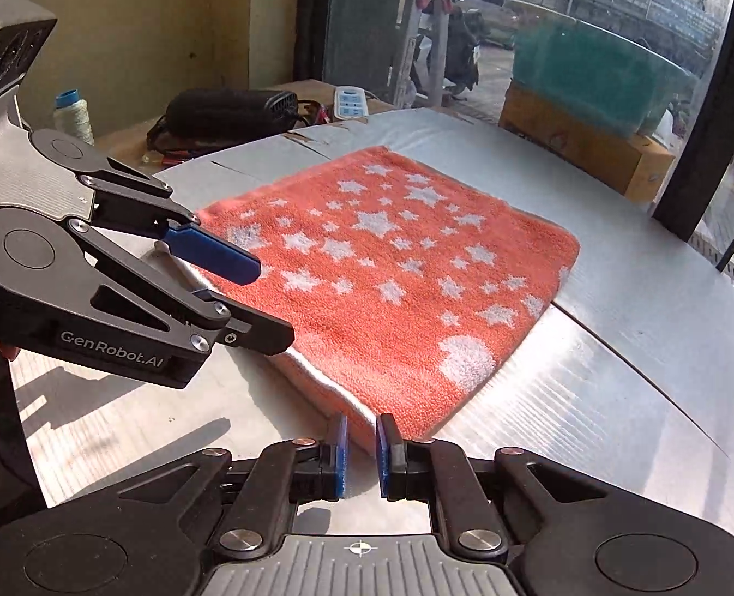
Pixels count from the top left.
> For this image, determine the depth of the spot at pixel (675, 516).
The estimated depth of the spot at pixel (675, 516) from the camera is 5.0 cm.
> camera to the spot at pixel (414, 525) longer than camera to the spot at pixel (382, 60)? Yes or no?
No.
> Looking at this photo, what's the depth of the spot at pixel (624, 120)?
The distance between the lens and the spot at pixel (624, 120) is 51.3 cm.
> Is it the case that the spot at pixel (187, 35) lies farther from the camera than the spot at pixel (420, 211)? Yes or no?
Yes.
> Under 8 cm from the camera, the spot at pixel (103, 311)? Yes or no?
No.
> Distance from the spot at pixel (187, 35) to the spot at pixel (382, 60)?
The real-world distance between the spot at pixel (382, 60) and the spot at pixel (187, 35) is approximately 41.6 cm.
